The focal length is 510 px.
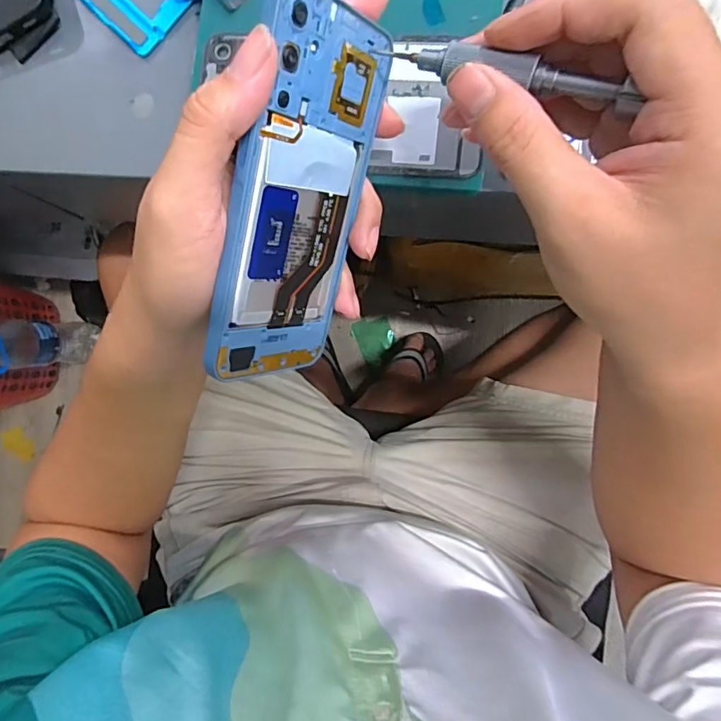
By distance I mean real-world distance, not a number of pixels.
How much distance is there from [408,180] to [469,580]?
0.997ft

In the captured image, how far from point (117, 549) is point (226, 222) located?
10.79 inches

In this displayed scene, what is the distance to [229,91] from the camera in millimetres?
165

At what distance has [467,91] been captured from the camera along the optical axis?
0.193m

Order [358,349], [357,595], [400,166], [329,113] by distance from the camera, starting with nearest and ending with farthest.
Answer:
[329,113] < [400,166] < [357,595] < [358,349]

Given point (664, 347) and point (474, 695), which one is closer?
point (664, 347)

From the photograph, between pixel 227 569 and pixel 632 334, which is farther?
pixel 227 569

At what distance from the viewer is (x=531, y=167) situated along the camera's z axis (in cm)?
18.7

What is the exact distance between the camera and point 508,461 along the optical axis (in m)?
0.525

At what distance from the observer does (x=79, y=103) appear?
0.950 feet

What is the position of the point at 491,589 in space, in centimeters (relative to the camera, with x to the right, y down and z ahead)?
(9.3, 17.2, 41.3)

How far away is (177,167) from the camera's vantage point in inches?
6.77

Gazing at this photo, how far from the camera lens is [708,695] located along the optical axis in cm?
29.3

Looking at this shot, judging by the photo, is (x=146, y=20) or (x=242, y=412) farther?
(x=242, y=412)

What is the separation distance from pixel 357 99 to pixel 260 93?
0.210 ft

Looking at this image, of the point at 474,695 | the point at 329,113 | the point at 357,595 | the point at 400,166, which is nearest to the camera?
the point at 329,113

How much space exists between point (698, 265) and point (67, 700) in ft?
1.001

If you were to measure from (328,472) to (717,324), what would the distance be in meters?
0.375

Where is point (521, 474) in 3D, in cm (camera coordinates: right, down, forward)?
(14.8, 10.7, 52.2)

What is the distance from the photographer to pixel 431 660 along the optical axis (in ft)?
1.071

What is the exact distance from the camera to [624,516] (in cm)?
36.2

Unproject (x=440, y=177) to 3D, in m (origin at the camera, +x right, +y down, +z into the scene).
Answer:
(0.039, -0.097, 0.268)

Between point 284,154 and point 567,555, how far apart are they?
470 mm
